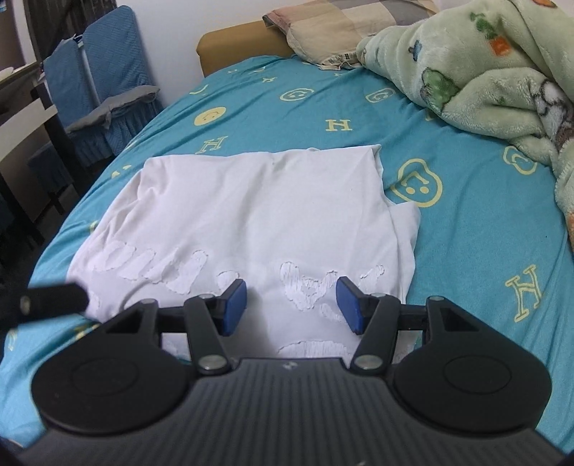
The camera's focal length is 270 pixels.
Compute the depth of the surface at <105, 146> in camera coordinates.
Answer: 0.877 metres
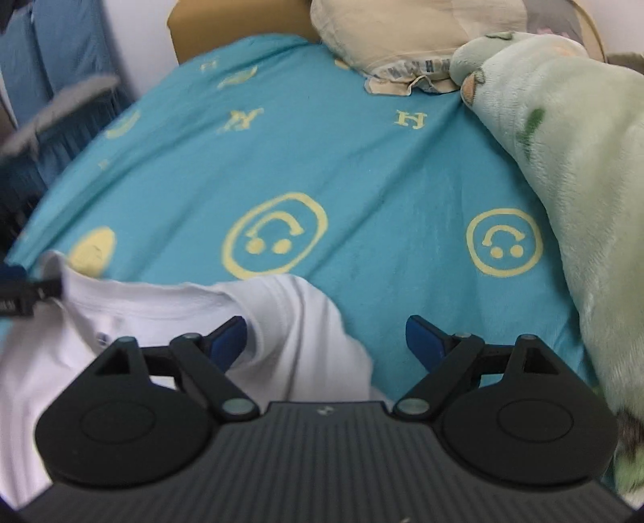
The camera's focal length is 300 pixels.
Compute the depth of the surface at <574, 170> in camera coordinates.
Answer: 0.138 metres
